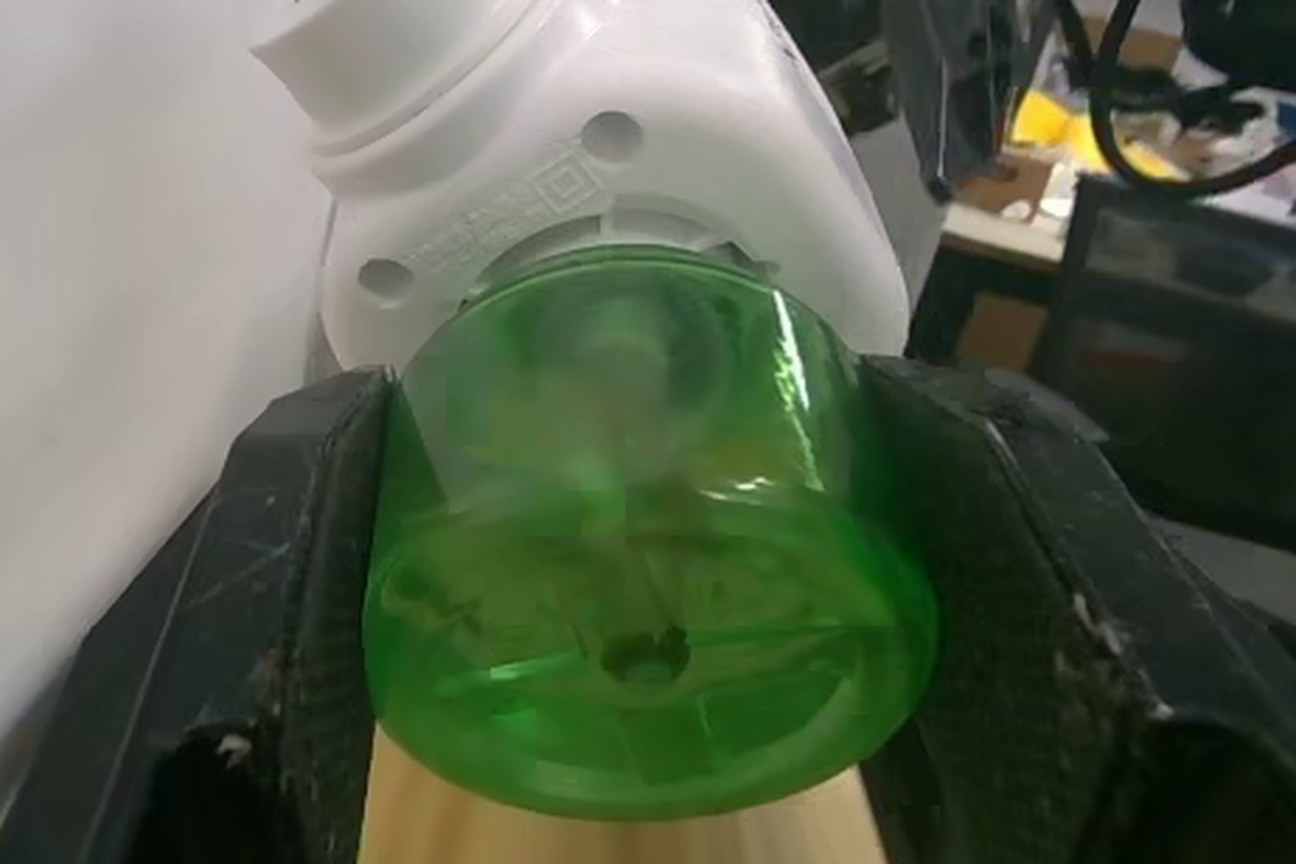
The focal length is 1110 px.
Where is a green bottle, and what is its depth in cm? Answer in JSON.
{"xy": [652, 607], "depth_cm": 8.0}
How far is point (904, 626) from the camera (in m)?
0.078
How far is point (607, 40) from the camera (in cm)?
9.9
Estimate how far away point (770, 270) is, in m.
0.107
